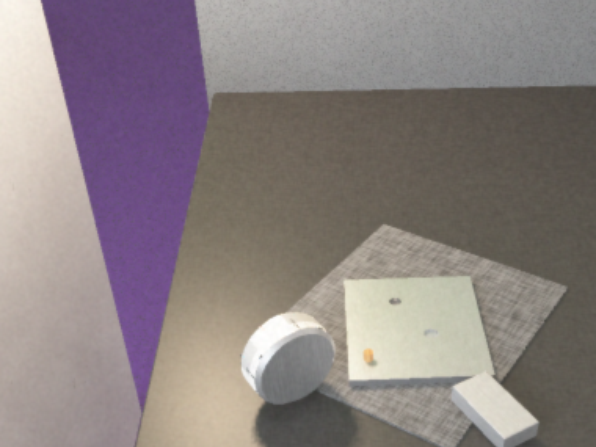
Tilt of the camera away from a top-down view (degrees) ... 57°
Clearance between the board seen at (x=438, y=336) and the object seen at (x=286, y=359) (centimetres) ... 2.2 centimeters
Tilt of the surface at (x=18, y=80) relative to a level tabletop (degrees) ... 90°
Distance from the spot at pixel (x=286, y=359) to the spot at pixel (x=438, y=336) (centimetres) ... 17.9 centimeters
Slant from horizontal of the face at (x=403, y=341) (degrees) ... 0°
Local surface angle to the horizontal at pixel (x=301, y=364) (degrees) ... 90°
